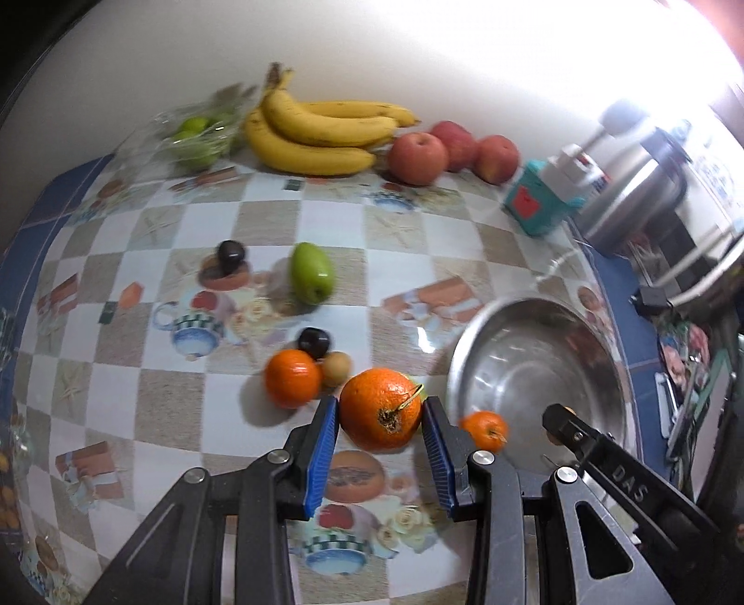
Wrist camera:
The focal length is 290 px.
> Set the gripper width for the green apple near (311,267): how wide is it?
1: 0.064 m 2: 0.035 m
2
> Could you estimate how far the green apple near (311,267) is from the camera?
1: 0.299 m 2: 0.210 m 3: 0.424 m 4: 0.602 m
2
